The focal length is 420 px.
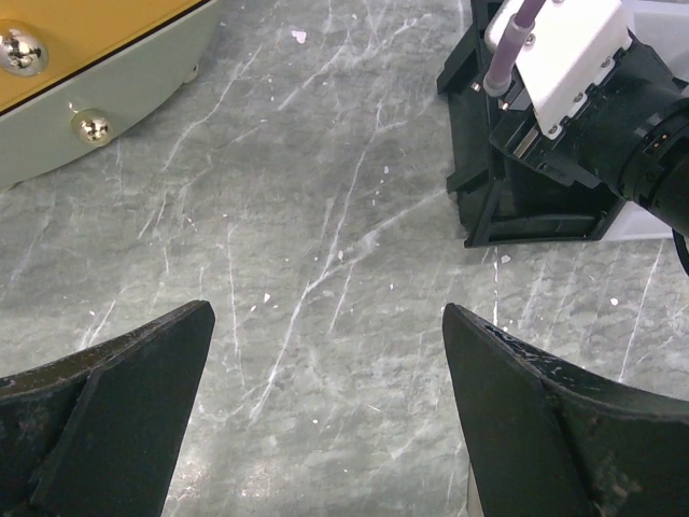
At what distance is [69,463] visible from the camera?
7.7 cm

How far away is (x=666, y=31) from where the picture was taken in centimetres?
34.8

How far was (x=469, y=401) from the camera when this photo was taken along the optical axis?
125 millimetres

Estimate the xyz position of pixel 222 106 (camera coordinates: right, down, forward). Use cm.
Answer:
(-9.8, -12.5, 33.9)

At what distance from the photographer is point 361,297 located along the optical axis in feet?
1.116

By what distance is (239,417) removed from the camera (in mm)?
315

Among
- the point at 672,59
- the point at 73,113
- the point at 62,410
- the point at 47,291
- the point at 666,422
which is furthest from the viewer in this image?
the point at 672,59

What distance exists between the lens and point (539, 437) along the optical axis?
8.3 cm

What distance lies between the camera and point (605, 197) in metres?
0.329

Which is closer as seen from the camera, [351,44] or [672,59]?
[351,44]

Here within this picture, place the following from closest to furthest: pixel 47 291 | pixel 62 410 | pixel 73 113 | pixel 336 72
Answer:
pixel 62 410 → pixel 73 113 → pixel 47 291 → pixel 336 72

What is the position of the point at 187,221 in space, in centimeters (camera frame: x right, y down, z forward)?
(-12.0, -3.1, 32.4)

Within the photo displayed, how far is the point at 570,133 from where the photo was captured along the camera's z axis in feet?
0.797

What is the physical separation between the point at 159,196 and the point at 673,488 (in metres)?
0.336

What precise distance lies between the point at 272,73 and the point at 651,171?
0.912 feet

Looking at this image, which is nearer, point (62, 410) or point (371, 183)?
point (62, 410)

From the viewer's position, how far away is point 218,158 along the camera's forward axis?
0.334 m

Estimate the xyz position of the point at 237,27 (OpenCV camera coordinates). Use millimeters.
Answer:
(-88, -195, 348)

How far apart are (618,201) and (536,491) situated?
1.003 feet

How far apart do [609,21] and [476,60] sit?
0.130 m

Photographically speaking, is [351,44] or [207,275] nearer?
[207,275]

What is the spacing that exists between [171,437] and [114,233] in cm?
23.8

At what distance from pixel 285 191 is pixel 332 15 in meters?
0.163
